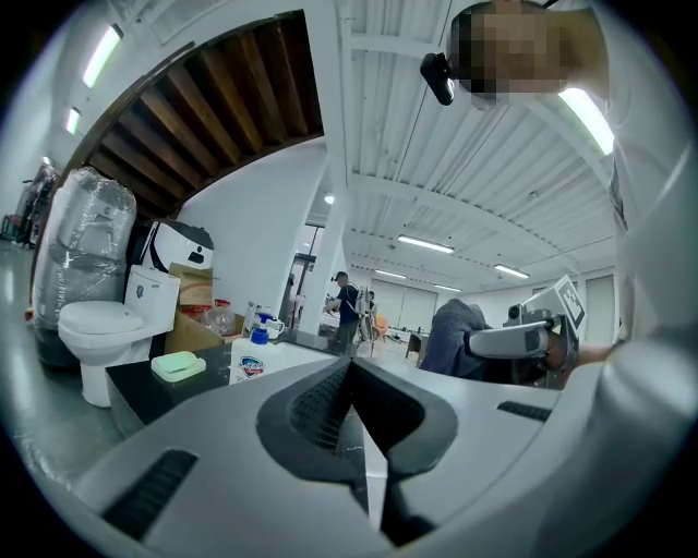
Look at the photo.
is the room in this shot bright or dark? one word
Bright
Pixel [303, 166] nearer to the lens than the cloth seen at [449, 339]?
No
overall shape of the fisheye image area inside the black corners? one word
Round
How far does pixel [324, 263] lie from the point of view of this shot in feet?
7.4ft
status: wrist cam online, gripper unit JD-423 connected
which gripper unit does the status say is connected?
Unit JD-423
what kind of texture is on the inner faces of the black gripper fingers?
They have a grid-like, ridged texture.
